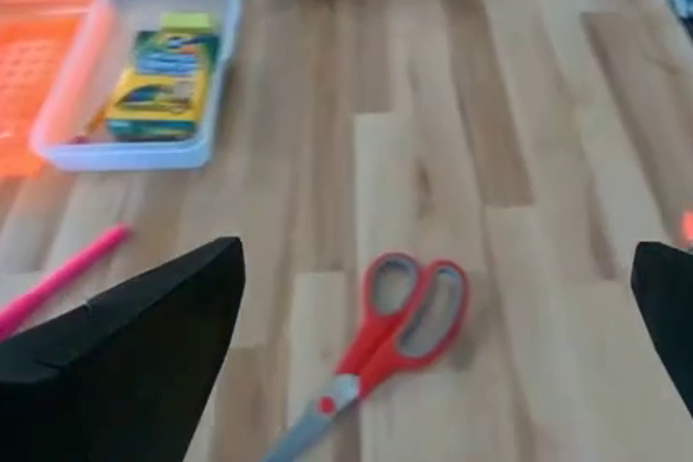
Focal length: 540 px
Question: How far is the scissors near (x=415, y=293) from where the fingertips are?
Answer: 24.8 cm

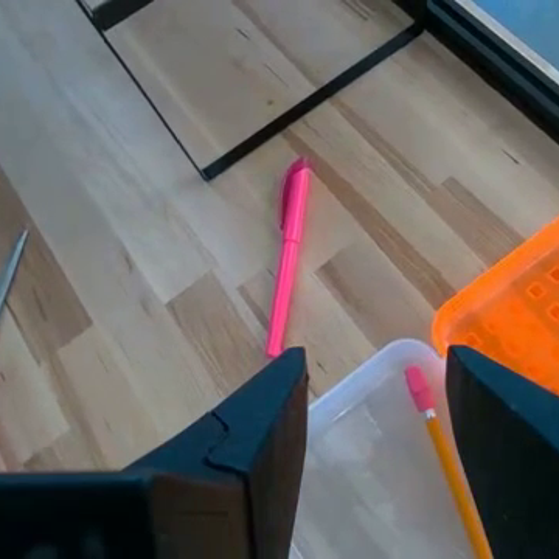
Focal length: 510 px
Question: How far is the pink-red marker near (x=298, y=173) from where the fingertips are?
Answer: 25.7 cm

